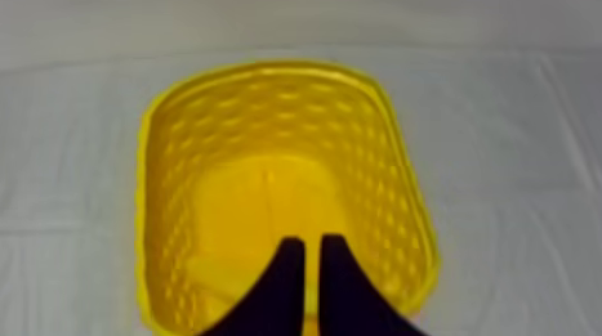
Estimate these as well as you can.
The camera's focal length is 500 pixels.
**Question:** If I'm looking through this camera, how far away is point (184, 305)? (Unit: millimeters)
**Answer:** about 324 millimeters

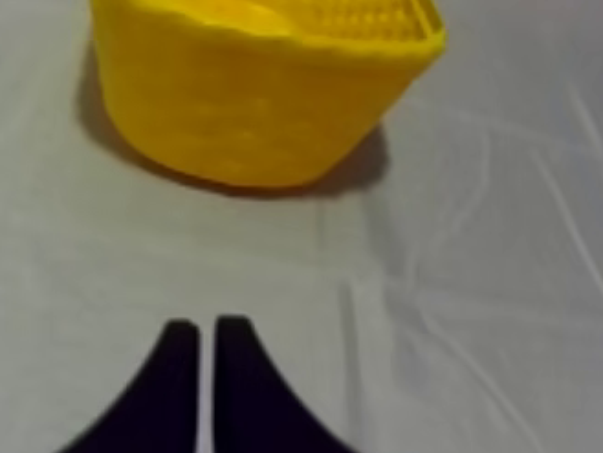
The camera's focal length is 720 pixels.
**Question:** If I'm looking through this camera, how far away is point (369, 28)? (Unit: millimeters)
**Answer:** about 433 millimeters

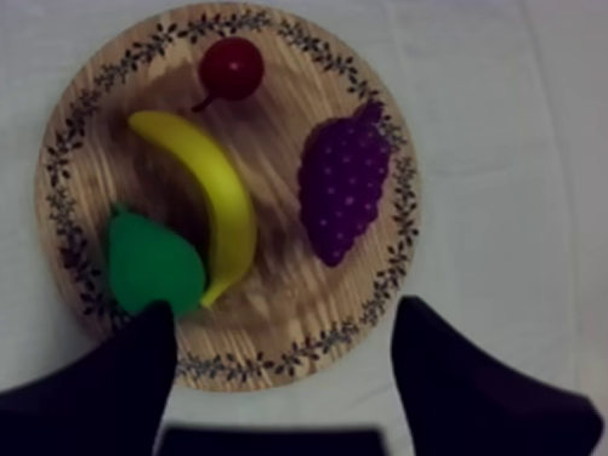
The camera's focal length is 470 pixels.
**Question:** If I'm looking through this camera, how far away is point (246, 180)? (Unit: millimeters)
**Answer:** about 358 millimeters

